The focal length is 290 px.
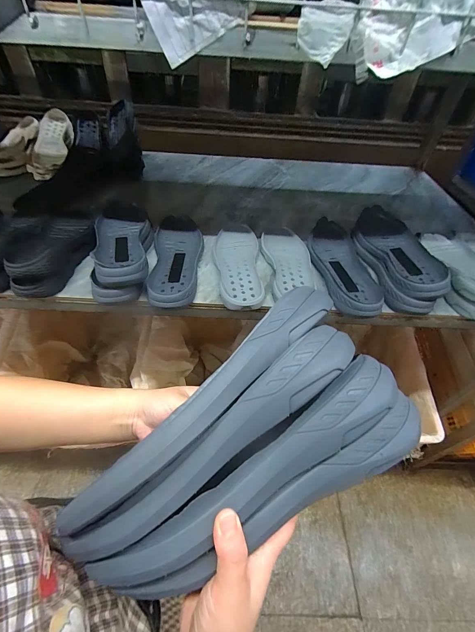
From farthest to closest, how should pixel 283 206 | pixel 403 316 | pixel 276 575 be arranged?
1. pixel 276 575
2. pixel 283 206
3. pixel 403 316

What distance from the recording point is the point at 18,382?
31.8 centimetres

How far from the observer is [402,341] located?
1101mm

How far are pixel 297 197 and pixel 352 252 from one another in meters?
0.313

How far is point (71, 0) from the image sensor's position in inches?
14.06

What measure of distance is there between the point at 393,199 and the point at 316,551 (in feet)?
4.123

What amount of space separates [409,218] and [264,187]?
1.455 feet

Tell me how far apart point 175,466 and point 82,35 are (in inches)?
20.67

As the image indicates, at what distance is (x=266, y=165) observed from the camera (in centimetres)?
106.5

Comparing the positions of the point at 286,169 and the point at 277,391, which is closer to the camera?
the point at 277,391

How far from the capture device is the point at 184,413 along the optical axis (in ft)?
0.720

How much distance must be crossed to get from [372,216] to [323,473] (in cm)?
67.9

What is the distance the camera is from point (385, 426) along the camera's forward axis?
23.6 centimetres

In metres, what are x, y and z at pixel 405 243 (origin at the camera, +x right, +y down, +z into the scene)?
(0.390, -0.168, 0.680)

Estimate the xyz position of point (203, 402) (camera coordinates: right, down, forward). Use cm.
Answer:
(-2.7, 6.9, 22.4)

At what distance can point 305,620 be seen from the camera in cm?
92.9

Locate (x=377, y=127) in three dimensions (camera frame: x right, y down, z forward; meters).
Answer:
(0.967, -1.306, 2.038)

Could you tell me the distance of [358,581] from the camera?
1.010 meters

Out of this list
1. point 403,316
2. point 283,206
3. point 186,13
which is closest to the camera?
point 186,13

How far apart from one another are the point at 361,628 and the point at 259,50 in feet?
5.018

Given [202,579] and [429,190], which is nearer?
[202,579]

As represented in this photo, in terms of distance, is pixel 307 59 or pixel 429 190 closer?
pixel 307 59

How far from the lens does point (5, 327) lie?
1002 millimetres
